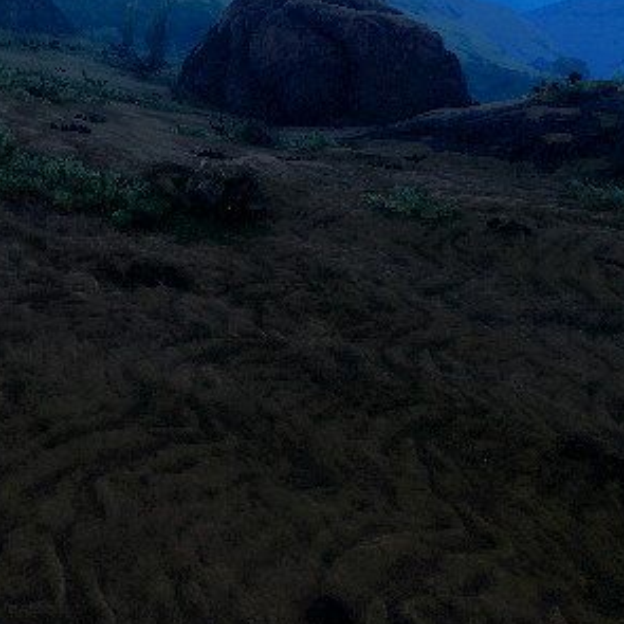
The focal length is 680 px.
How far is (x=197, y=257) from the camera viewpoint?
635cm

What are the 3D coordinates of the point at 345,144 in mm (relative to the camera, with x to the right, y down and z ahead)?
(602, -3423, 14285)

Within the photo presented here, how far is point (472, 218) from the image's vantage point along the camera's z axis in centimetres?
842

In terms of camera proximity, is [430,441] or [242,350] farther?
[242,350]

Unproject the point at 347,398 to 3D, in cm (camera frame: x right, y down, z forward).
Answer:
(20, 55, 444)

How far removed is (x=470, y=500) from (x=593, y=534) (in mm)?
584

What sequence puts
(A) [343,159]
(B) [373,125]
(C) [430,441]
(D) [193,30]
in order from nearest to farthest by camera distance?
(C) [430,441] < (A) [343,159] < (B) [373,125] < (D) [193,30]

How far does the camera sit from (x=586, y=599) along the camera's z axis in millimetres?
3294

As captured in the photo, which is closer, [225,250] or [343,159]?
[225,250]

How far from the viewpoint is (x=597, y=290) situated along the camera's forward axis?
7.34 m

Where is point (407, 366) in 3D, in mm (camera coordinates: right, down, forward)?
(644, 395, 5112)

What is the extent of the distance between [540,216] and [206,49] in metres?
16.9

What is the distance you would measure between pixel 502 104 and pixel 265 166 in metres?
6.98

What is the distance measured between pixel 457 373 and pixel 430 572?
225 centimetres

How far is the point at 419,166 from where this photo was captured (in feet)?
40.8

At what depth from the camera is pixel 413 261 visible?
7423 mm

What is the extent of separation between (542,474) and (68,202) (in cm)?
518

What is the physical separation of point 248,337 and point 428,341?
1.53 metres

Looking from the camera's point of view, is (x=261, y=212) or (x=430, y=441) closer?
(x=430, y=441)

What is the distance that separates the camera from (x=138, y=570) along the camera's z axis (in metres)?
2.59

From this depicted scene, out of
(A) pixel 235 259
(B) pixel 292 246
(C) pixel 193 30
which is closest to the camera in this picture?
(A) pixel 235 259

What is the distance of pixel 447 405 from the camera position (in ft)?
15.3

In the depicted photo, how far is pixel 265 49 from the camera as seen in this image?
19575mm
